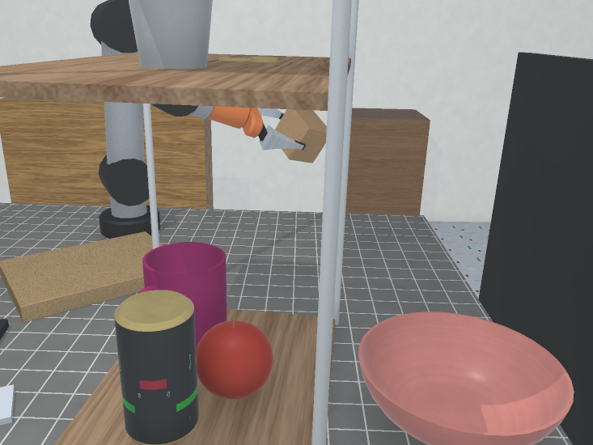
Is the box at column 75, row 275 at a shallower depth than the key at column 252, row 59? nope
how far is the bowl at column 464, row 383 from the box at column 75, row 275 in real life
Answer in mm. 523
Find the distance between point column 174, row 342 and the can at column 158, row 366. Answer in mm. 23
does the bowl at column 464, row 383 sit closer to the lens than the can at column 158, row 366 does nope
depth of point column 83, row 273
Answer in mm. 742
